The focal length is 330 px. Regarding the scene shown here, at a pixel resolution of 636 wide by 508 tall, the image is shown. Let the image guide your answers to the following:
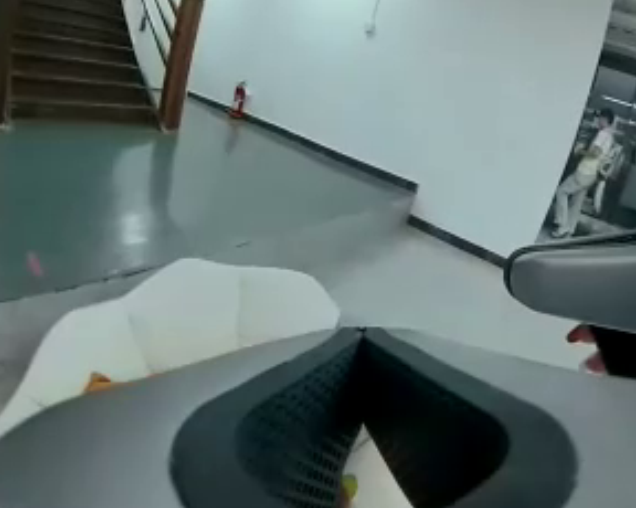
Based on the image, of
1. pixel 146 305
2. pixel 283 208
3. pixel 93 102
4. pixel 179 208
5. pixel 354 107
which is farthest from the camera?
pixel 354 107

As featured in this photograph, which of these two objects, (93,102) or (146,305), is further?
(93,102)

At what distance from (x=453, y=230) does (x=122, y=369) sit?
8.405ft

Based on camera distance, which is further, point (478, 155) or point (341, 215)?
point (478, 155)

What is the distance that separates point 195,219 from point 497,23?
8.286 ft

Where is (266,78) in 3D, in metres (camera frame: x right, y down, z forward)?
(-0.643, -1.986, 3.467)

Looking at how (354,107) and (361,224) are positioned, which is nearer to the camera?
(361,224)

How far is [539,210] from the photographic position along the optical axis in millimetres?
2204

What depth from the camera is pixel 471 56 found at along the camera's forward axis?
2.117 m

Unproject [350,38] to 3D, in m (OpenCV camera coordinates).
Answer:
(0.271, -2.020, 2.694)

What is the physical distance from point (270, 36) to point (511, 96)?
2.735 metres

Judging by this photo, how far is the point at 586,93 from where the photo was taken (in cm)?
173.2

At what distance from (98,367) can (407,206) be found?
8.155ft

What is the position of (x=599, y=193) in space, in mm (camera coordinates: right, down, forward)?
(3574, -592, 3349)

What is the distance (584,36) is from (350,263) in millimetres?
2344

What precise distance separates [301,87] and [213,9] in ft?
6.978

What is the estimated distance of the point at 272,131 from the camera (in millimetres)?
3596

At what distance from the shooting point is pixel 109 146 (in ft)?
6.277

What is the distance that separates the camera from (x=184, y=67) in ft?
7.882

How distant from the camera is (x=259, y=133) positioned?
333.3 cm

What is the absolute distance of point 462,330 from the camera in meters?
1.723

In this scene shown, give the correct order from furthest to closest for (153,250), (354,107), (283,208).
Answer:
(354,107), (283,208), (153,250)

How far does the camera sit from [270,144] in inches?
119.86
